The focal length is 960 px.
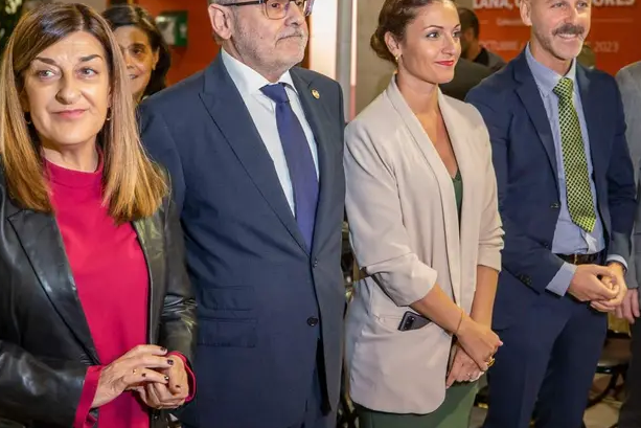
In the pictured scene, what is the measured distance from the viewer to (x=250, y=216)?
7.08 ft

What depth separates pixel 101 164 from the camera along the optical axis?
1.95m

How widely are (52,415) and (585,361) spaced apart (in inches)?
73.2

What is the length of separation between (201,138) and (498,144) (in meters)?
1.07

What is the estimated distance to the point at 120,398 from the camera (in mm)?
1906

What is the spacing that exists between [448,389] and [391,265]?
44cm

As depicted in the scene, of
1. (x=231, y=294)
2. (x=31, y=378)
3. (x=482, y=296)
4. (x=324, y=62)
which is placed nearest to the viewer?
(x=31, y=378)

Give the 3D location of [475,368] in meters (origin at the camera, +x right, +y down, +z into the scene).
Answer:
(0.42, 0.42, 2.64)

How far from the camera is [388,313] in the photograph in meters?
2.57

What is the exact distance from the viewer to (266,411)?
7.14ft

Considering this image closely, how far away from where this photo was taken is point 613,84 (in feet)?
10.0

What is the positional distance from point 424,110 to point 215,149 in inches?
28.0

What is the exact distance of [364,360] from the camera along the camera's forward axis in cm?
260

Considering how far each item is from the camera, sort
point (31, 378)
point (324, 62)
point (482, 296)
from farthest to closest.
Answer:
1. point (324, 62)
2. point (482, 296)
3. point (31, 378)

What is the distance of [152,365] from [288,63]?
816 millimetres

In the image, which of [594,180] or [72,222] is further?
[594,180]

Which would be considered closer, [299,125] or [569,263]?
[299,125]

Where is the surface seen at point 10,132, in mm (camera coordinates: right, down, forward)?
(-595, -157, 1823)

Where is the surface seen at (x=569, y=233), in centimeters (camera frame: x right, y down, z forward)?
(75, 6, 298)

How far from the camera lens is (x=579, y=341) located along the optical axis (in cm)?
301

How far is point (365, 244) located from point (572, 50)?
93cm

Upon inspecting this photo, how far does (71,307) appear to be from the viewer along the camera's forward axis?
1788 millimetres
